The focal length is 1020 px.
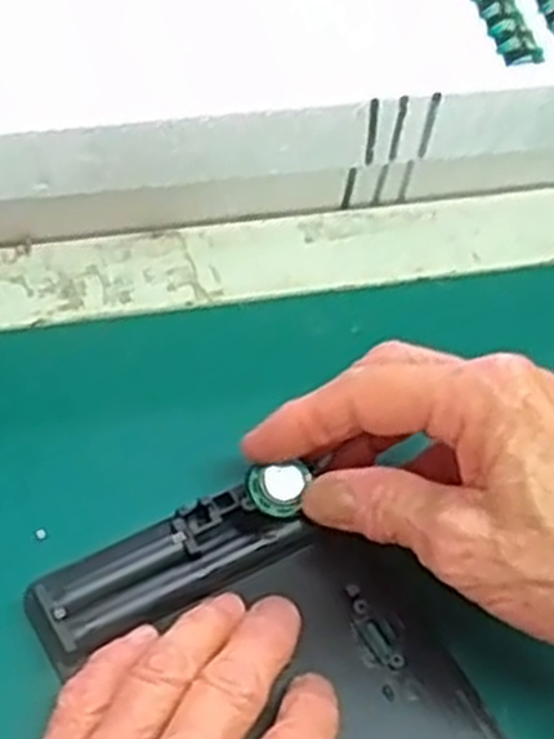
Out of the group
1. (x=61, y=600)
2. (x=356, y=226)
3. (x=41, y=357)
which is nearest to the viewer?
(x=61, y=600)

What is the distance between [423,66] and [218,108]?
8.3 centimetres

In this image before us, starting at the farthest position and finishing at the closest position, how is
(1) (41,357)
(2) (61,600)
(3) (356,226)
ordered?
(3) (356,226), (1) (41,357), (2) (61,600)

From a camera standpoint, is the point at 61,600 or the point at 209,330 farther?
the point at 209,330

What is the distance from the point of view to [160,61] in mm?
391

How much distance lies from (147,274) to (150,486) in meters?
0.095

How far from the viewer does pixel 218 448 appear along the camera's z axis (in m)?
0.347

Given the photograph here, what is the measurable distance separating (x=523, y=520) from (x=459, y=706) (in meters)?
0.075

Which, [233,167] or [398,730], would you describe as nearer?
[398,730]

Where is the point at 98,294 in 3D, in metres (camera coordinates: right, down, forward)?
(-0.068, -0.027, 0.389)

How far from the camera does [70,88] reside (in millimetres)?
370

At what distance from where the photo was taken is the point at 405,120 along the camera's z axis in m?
0.390

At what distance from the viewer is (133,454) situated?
0.346 m

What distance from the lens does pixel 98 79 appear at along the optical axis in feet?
1.238

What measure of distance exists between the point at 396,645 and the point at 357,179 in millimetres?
192

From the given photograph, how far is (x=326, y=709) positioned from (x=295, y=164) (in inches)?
7.96

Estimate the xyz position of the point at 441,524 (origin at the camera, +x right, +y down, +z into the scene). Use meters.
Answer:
(0.044, 0.043, 0.281)

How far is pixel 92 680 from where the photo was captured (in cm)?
28.1

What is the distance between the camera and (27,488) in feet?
1.101

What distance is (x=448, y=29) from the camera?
424 millimetres

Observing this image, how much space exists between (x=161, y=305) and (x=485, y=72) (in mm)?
145

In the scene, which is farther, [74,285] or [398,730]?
[74,285]

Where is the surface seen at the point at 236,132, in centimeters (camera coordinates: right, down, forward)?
(-1.5, -8.0, 37.2)
